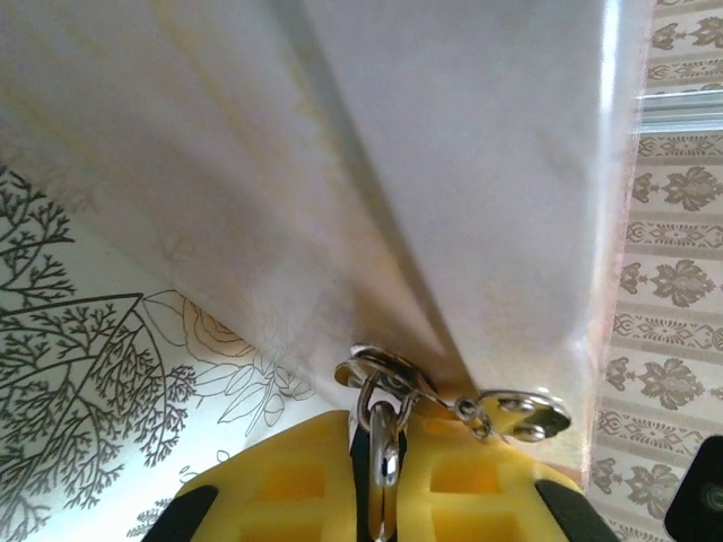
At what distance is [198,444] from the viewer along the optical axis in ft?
0.362

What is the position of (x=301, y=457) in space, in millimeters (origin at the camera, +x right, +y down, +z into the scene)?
(-11, 31, 72)

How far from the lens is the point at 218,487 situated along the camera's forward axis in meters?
0.064

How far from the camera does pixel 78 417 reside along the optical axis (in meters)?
0.084

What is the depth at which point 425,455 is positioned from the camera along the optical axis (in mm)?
71

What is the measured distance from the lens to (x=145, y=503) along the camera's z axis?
0.325 feet

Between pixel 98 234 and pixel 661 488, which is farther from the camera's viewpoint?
pixel 661 488

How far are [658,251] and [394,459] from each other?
70.9cm

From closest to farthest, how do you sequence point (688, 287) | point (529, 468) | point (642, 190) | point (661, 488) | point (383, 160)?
point (383, 160)
point (529, 468)
point (661, 488)
point (688, 287)
point (642, 190)

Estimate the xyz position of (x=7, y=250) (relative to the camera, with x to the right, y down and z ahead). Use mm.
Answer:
(-59, -4, 72)

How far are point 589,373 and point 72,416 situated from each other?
9.1cm

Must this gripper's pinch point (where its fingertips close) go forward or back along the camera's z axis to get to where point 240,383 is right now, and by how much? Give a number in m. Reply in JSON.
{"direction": "forward", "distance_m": 0.026}

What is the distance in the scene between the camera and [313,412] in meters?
0.151

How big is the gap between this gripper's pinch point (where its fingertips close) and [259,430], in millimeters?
50

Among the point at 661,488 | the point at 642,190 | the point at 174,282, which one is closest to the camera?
the point at 174,282

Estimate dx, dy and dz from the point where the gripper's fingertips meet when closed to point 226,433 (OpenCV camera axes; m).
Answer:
(-0.039, 0.009, 0.024)

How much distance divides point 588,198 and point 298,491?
0.061m

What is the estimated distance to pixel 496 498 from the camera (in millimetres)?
60

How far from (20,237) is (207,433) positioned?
0.064 meters

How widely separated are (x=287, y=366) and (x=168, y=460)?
3.7cm

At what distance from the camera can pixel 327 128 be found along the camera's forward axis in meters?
0.044

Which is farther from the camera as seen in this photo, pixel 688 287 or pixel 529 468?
pixel 688 287

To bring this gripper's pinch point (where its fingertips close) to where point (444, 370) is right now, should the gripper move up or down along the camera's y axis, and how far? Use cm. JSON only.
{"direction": "up", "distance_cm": 1.8}

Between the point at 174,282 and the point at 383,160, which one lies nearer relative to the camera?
the point at 383,160

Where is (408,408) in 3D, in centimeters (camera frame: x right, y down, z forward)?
(0.8, 2.4, 7.7)

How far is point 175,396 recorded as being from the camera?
0.103m

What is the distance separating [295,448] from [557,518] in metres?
0.041
